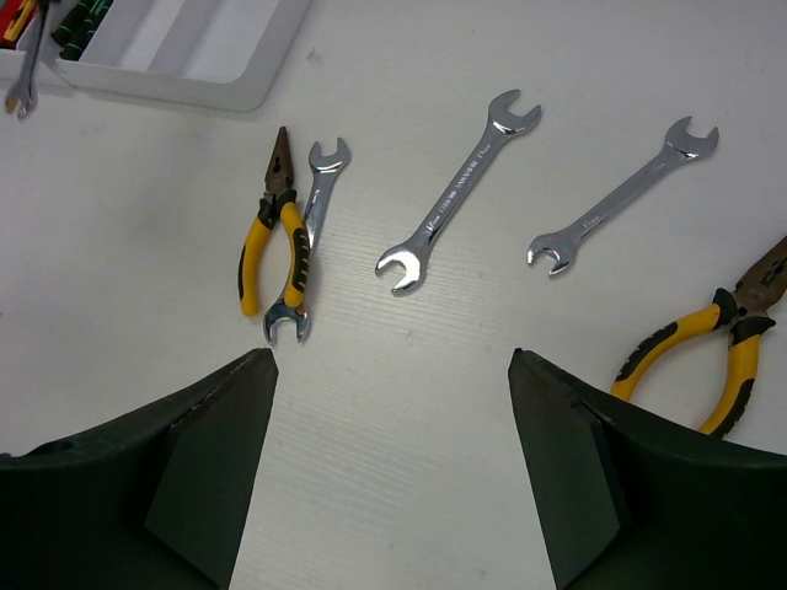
Looking at the yellow pliers @ [739, 310], you'd find the gripper off to the left in this shot.
The sideways direction that takes the gripper away from the silver wrench @ [326, 166] is right.
The answer for where the yellow pliers @ [739, 310] is vertically in the image relative to the silver wrench @ [326, 166] is down.
